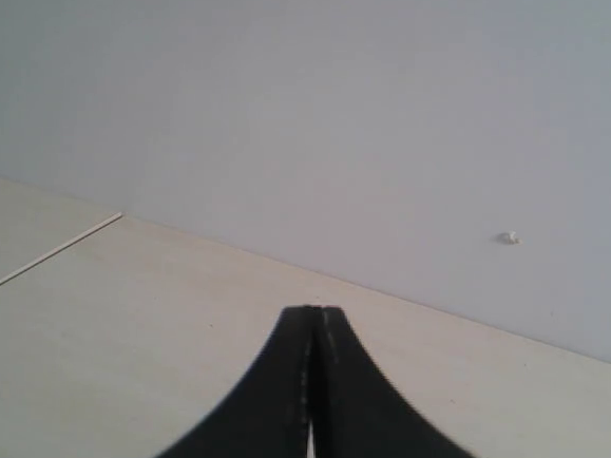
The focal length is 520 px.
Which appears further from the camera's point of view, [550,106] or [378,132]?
[378,132]

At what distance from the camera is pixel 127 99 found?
69.6cm

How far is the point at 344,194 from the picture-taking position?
676mm

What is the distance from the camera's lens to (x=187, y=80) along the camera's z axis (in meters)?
0.664

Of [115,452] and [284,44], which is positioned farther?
[284,44]

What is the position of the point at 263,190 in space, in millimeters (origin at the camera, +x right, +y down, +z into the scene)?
(-57, -52, 703)

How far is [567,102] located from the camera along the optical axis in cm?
56.4

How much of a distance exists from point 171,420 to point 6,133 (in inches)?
21.88

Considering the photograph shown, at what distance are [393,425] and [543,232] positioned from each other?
62.4 cm

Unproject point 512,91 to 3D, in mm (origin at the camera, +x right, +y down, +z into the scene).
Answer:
(230, -153, 573)

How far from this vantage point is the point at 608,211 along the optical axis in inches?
23.73

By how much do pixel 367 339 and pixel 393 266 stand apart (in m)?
0.131

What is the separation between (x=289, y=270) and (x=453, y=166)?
26.3 cm

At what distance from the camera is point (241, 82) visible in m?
0.646

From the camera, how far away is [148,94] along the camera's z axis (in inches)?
26.96

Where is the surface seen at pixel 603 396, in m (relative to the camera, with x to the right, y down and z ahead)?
(0.341, 0.191, 0.607)

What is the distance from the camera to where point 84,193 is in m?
0.779

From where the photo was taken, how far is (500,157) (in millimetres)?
607

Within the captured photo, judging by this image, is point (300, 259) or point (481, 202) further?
point (300, 259)

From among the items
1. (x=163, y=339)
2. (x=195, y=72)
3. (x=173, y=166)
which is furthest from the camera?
(x=173, y=166)

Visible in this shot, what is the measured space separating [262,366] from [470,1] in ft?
1.832

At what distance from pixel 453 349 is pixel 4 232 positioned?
0.566 metres

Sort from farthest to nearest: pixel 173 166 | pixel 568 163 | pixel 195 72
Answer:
pixel 173 166 → pixel 195 72 → pixel 568 163
